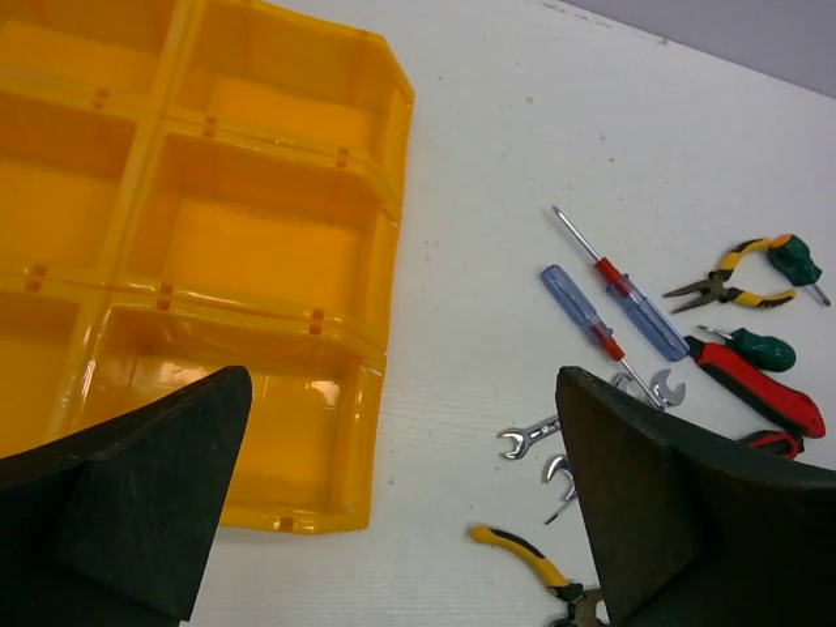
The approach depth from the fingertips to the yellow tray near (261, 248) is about 21 cm.
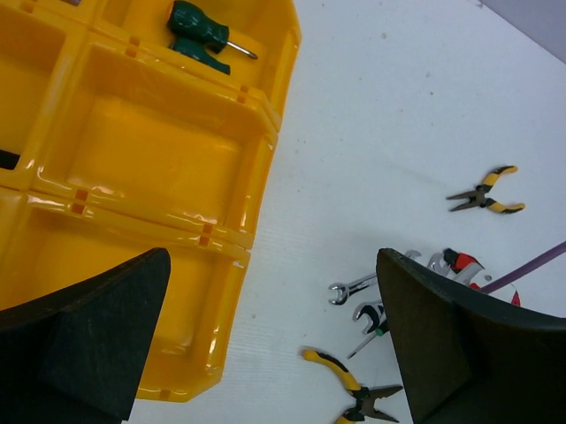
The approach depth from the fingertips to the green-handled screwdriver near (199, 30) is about 26 cm.
